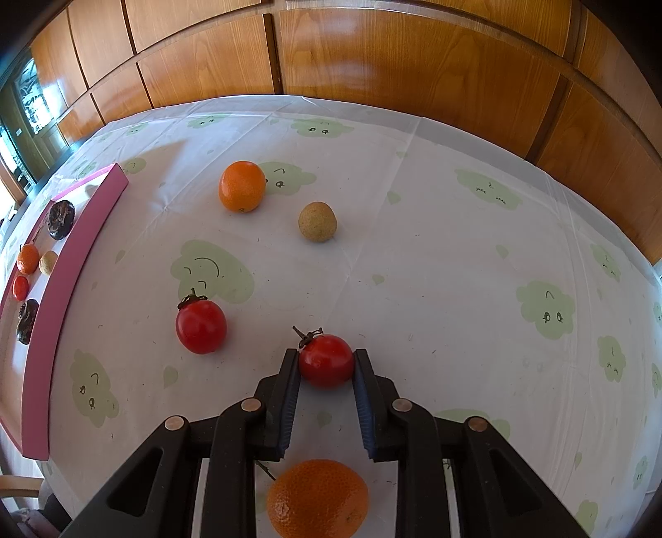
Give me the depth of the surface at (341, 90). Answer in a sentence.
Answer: The depth is 27.7 centimetres.
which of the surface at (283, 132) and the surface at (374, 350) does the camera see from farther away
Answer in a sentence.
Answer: I'd go with the surface at (283, 132).
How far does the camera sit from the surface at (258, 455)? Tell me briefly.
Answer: Somewhere near 6.6 centimetres.
